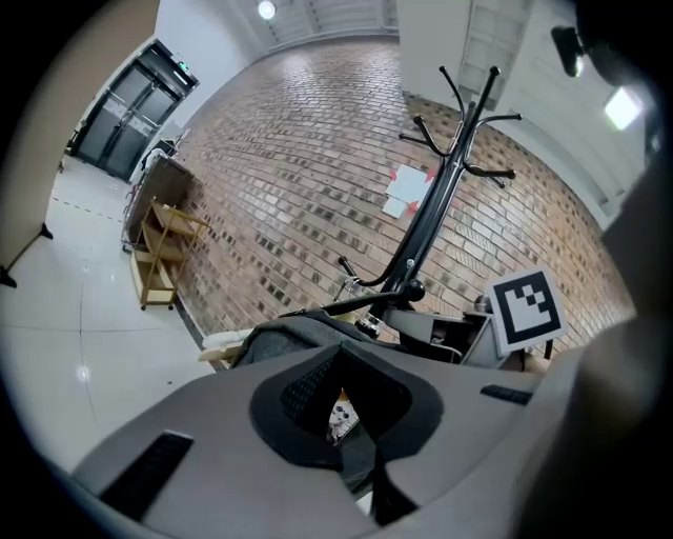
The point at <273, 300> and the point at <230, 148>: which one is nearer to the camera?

Between the point at <273, 300> and the point at <230, 148>, the one closer to the camera is the point at <273, 300>.

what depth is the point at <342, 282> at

In this image, the depth of the point at <342, 282> is roughly 70.7 centimeters.

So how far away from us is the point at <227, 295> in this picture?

From the viewpoint of this photo, the point at <227, 295> is 84.4 centimeters away.

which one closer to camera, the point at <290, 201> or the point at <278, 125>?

Out of the point at <290, 201> and the point at <278, 125>, closest to the camera is the point at <290, 201>.

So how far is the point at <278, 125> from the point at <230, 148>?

The distance from the point at <278, 125> to the point at <230, 148> is 52.5 centimeters.

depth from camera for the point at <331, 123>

The range from the camera to the point at <331, 123> is 87.0 centimeters.

